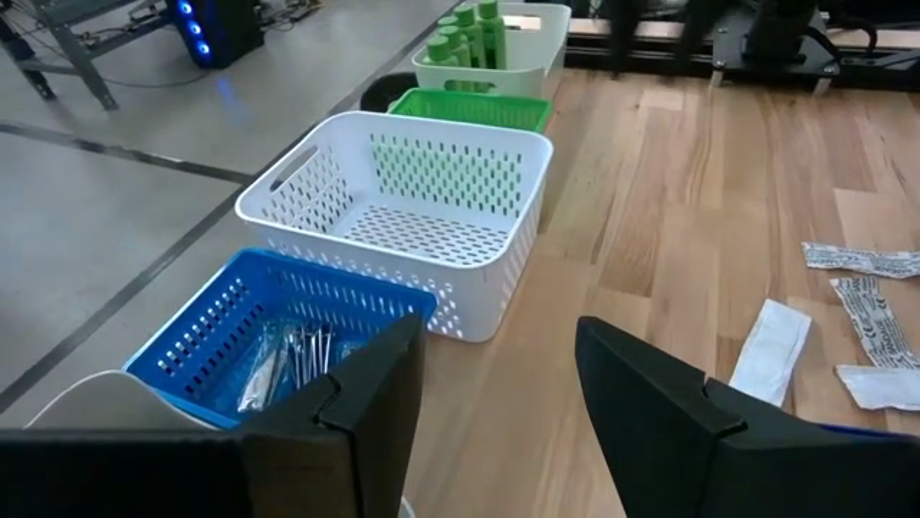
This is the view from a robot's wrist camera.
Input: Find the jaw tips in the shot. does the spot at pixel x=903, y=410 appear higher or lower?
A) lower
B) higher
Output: A)
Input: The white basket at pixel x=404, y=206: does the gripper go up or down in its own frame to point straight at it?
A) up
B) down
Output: B)
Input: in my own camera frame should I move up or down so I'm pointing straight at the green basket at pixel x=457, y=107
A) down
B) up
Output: B)
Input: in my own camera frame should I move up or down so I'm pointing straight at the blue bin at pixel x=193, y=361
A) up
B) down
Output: B)
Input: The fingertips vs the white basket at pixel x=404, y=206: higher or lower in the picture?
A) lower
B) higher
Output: A)
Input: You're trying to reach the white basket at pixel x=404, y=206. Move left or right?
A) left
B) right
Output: A)
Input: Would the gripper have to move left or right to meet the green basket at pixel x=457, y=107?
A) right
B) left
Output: B)
